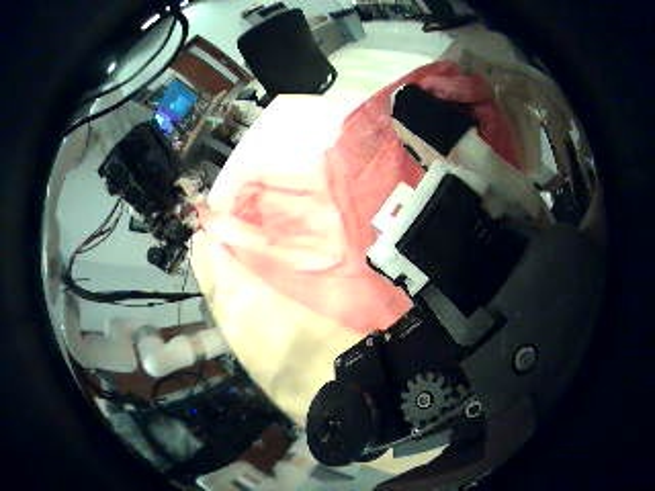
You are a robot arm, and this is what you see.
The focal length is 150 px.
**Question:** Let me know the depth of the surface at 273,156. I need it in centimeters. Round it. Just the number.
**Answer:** 39

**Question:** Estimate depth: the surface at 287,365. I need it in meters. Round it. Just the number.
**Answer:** 0.29

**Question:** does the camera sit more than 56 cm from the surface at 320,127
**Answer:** No

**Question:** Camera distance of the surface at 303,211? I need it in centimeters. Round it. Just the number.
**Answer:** 30

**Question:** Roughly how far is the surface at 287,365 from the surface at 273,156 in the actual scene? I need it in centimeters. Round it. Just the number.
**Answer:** 53

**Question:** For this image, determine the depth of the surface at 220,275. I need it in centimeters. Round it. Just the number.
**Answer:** 42

